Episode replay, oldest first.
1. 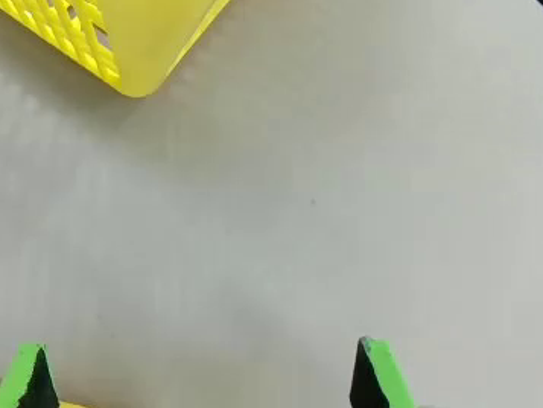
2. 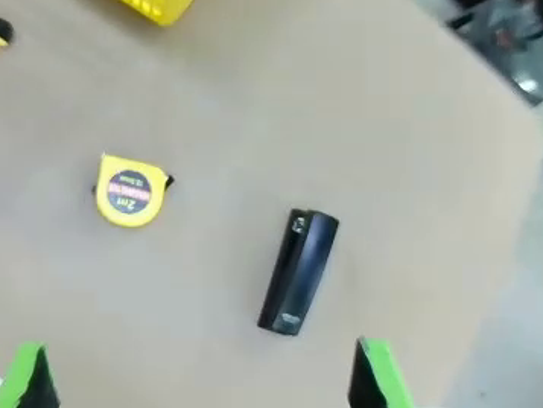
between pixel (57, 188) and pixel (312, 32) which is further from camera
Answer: Pixel (312, 32).
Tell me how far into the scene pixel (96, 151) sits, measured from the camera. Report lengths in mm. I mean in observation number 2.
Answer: Approximately 483 mm.
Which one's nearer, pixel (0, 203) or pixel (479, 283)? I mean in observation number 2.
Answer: Pixel (0, 203).
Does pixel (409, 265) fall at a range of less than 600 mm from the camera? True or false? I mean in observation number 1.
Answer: True.
